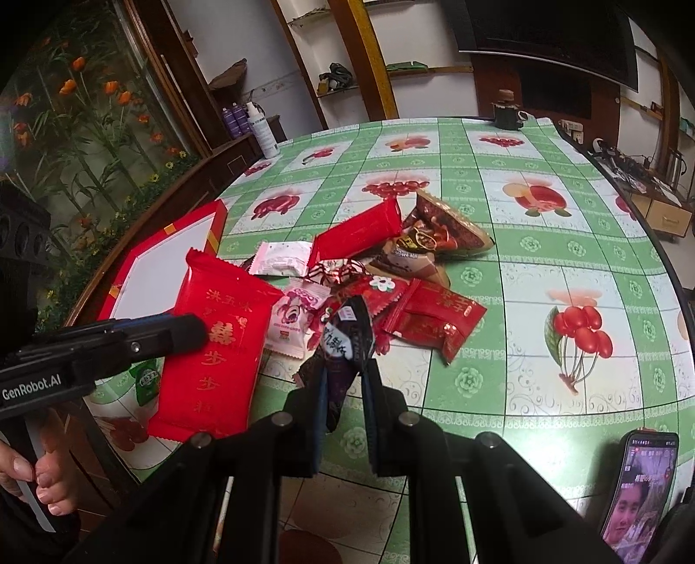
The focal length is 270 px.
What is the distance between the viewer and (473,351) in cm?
17.7

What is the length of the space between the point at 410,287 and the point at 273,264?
147 millimetres

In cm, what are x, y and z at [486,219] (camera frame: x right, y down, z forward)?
(15.9, -8.9, 25.6)

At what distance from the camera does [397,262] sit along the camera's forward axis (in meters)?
0.222

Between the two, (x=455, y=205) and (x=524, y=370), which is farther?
(x=455, y=205)

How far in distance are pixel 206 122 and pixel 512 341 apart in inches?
68.95

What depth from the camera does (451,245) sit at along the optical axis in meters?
0.208

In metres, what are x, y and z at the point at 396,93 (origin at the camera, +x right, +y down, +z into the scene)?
(0.305, -1.179, 1.172)

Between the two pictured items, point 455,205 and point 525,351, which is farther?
point 455,205

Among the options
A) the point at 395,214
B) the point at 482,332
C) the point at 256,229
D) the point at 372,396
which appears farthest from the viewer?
the point at 256,229

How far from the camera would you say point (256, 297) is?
0.147 meters

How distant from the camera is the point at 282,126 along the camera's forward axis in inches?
59.98

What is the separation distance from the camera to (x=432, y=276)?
21.1 centimetres

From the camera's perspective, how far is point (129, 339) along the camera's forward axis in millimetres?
89

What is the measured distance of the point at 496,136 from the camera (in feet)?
1.290

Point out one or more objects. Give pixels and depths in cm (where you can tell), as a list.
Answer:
- dark snack packet (348,339): 11.1 cm
- dark jar (506,111): 37.9 cm
- phone (637,490)

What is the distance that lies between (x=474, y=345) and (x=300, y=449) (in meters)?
0.156

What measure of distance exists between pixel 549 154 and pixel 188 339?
1.844 ft
